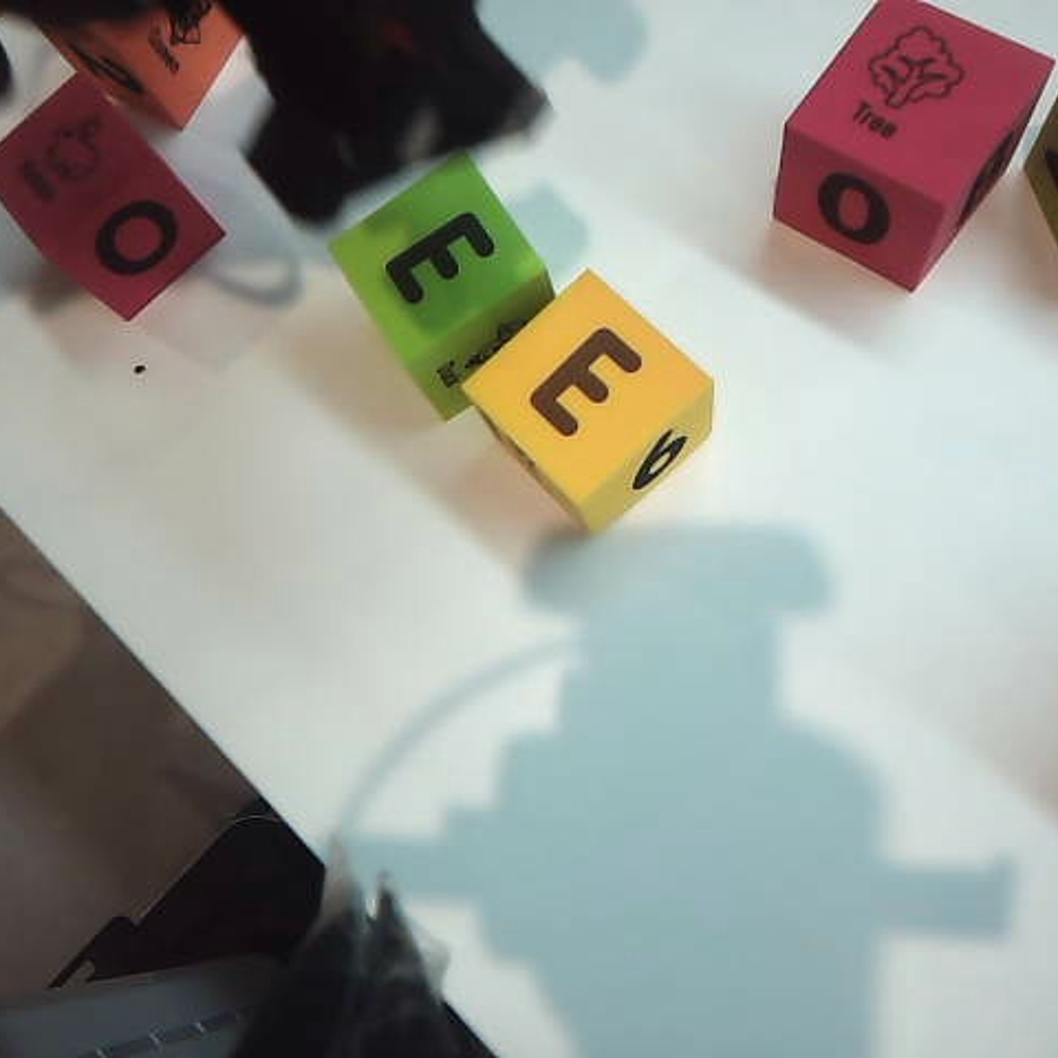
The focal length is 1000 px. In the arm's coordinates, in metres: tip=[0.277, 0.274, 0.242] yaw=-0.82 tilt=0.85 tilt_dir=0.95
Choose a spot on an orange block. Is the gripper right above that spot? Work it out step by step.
Orange block: at (155, 60)
Where the gripper would land: (597, 850)
Error right in the image ≈ -0.151 m
Error up in the image ≈ 0.271 m
Image right, in the arm's axes = (cos(yaw), sin(yaw)) = (cos(-0.82), sin(-0.82)) = (0.682, -0.731)
Image up, in the arm's axes = (-sin(yaw), cos(yaw)) = (0.731, 0.682)
Move = error right × image right + error up × image up = -0.151 × (0.682, -0.731) + 0.271 × (0.731, 0.682) = (0.095, 0.295) m
New position = tip + move = (0.277, 0.274) + (0.095, 0.295) = (0.372, 0.569) m
Distance to move = √(0.095² + 0.295²) = 0.310 m
Lined up (within 0.02 m)? 0.310 ≥ 0.02, so no
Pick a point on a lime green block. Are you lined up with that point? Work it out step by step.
Lime green block: at (439, 263)
Where the gripper would land: (597, 850)
Error right in the image ≈ -0.038 m
Error up in the image ≈ 0.166 m
Image right, in the arm's axes = (cos(yaw), sin(yaw)) = (cos(-0.82), sin(-0.82)) = (0.682, -0.731)
Image up, in the arm's axes = (-sin(yaw), cos(yaw)) = (0.731, 0.682)
Move = error right × image right + error up × image up = -0.038 × (0.682, -0.731) + 0.166 × (0.731, 0.682) = (0.095, 0.141) m
New position = tip + move = (0.277, 0.274) + (0.095, 0.141) = (0.372, 0.415) m
Distance to move = √(0.095² + 0.141²) = 0.170 m
Lined up (within 0.02 m)? 0.170 ≥ 0.02, so no
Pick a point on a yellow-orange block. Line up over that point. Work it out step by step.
Yellow-orange block: at (602, 406)
Where the gripper would land: (597, 850)
Error right in the image ≈ 0.009 m
Error up in the image ≈ 0.118 m
Image right, in the arm's axes = (cos(yaw), sin(yaw)) = (cos(-0.82), sin(-0.82)) = (0.682, -0.731)
Image up, in the arm's axes = (-sin(yaw), cos(yaw)) = (0.731, 0.682)
Move = error right × image right + error up × image up = 0.009 × (0.682, -0.731) + 0.118 × (0.731, 0.682) = (0.092, 0.074) m
New position = tip + move = (0.277, 0.274) + (0.092, 0.074) = (0.369, 0.348) m
Distance to move = √(0.092² + 0.074²) = 0.118 m
Lined up to begin with (within 0.02 m)? 0.118 ≥ 0.02, so no
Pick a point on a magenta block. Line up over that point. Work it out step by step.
Magenta block: at (78, 177)
Where the gripper would land: (597, 850)
Error right in the image ≈ -0.162 m
Error up in the image ≈ 0.212 m
Image right, in the arm's axes = (cos(yaw), sin(yaw)) = (cos(-0.82), sin(-0.82)) = (0.682, -0.731)
Image up, in the arm's axes = (-sin(yaw), cos(yaw)) = (0.731, 0.682)
Move = error right × image right + error up × image up = -0.162 × (0.682, -0.731) + 0.212 × (0.731, 0.682) = (0.044, 0.263) m
New position = tip + move = (0.277, 0.274) + (0.044, 0.263) = (0.321, 0.537) m
Distance to move = √(0.044² + 0.263²) = 0.267 m
Lined up to begin with (within 0.02 m)? 0.267 ≥ 0.02, so no
